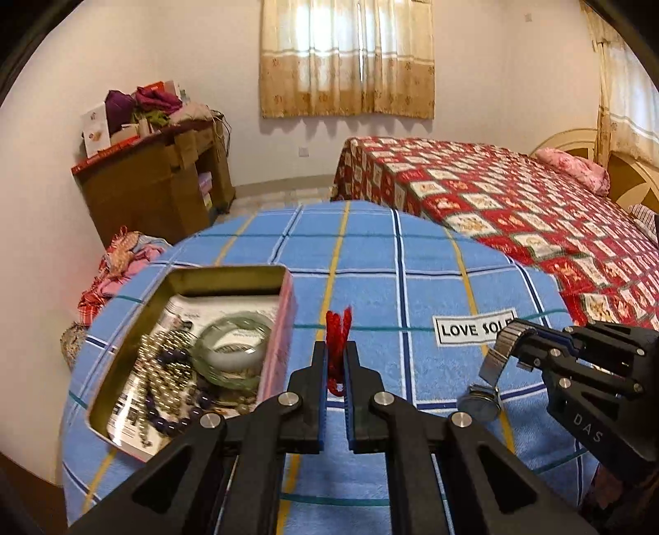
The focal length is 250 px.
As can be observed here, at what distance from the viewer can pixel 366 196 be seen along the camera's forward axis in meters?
1.003

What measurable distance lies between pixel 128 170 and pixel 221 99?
47.25 inches

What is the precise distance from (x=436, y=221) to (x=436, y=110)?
6.759 ft

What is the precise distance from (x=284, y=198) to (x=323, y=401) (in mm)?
2111

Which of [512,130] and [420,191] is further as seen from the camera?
[512,130]

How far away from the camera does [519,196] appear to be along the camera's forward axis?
54.1cm

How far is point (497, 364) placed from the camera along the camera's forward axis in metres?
0.122

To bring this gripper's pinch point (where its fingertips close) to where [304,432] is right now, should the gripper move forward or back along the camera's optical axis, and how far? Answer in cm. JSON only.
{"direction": "back", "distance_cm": 6.4}

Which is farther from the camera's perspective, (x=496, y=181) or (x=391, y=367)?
(x=496, y=181)

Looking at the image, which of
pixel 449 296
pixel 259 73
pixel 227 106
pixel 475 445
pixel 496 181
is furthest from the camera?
pixel 227 106

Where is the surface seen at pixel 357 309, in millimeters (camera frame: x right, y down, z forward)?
(24, 25, 251)

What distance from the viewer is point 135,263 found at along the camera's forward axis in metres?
0.870

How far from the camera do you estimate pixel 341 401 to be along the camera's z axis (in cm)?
17.7

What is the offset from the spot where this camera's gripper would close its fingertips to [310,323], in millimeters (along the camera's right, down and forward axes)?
(-21, 3, 109)

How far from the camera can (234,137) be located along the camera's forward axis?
1738 mm

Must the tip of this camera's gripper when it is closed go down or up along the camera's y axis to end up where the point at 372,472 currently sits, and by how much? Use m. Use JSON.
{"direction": "down", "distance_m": 0.091}

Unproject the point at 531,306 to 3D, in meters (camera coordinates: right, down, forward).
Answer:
(0.213, 0.025, 0.209)

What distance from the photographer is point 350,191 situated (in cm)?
128.4

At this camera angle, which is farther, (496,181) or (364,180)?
(364,180)

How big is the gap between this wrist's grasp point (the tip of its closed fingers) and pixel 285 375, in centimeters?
8.4

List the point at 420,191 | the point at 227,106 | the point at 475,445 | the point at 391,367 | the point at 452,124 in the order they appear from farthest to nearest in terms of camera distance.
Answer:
1. the point at 452,124
2. the point at 227,106
3. the point at 420,191
4. the point at 391,367
5. the point at 475,445

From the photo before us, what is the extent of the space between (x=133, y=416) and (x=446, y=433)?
0.232 metres

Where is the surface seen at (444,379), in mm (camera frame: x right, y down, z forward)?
(93, 79, 186)

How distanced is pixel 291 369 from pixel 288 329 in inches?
1.37

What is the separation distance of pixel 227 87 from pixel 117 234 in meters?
1.413

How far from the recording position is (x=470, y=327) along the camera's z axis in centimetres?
22.4

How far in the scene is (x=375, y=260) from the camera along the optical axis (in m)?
0.302
